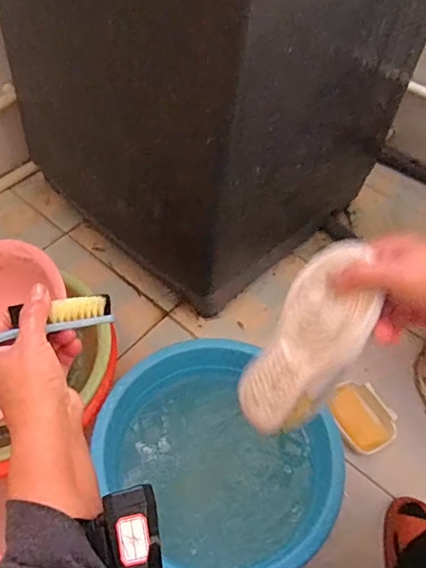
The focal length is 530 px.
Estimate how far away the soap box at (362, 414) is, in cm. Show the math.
Opposite edges: (336, 388), (386, 446)
True size ≈ 13.4 cm
Apparent size = √((386 - 336)² + (446 - 388)²) = 77 px
Distance from the camera = focal length × true size / apparent size = 530 × 13.4 / 77 = 92.2 cm
